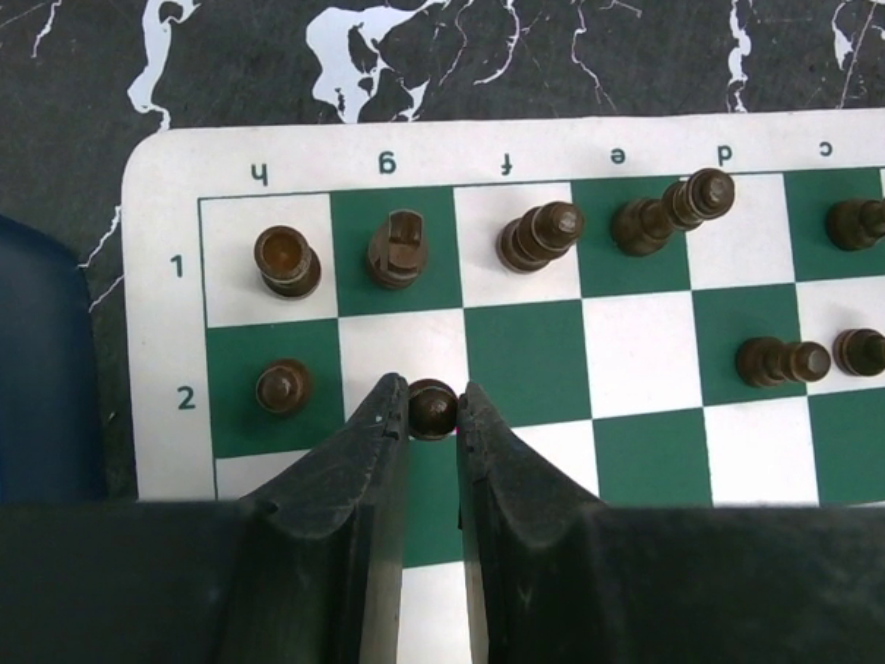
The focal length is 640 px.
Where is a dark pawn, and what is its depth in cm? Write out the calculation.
Position in the image: (430, 414)
Opposite edges: (432, 379), (432, 439)
Apparent span = 439 - 379 = 60 px
Physical span ≈ 1.4 cm
Distance = focal length * physical span / apparent span = 640 * 1.4 / 60 = 14.9 cm
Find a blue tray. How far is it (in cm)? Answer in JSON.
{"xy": [24, 373], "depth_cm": 13.6}
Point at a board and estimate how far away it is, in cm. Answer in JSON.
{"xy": [653, 359], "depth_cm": 19.6}
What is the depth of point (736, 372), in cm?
20.0
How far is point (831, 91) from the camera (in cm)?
21.4
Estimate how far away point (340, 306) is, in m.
0.18
